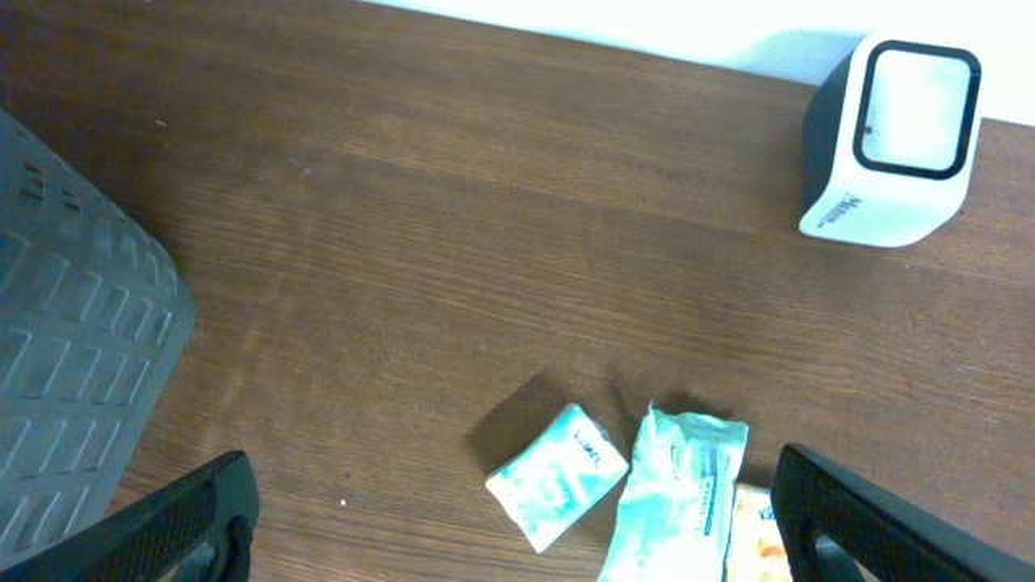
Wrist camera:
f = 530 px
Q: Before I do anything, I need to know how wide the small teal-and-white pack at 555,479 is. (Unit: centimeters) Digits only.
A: 5.0
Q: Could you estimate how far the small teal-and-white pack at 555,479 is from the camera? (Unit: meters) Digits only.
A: 0.316
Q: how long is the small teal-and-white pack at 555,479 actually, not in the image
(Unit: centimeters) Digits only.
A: 7.7
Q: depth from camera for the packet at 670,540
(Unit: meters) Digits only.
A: 0.301
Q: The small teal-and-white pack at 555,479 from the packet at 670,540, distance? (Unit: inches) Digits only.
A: 2.9
